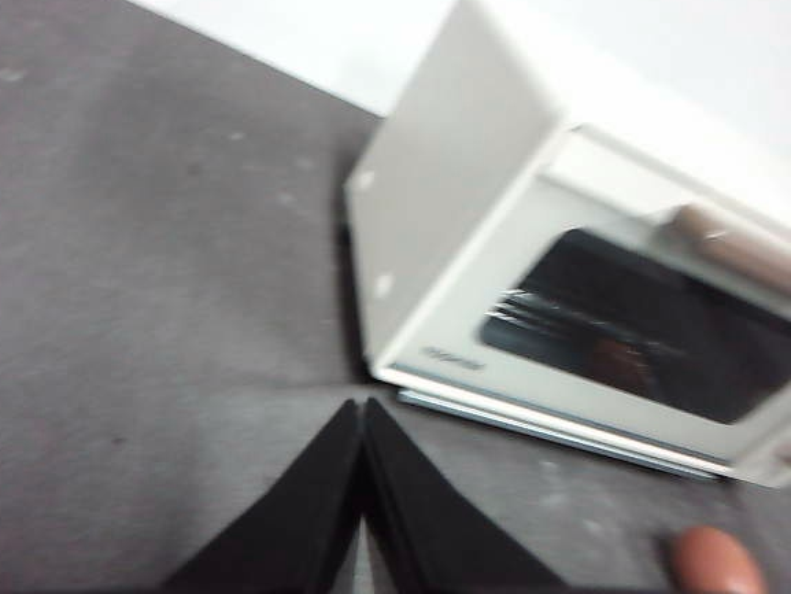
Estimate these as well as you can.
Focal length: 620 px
[request] Determine the lateral and vertical displacement of the end effector required to align it with the reddish-brown egg in the gripper's own frame. [m]
[reply] right by 0.214 m; down by 0.235 m
[request] I need the approach-axis distance from the fingertips to the reddish-brown egg. [m]
[reply] 0.193 m
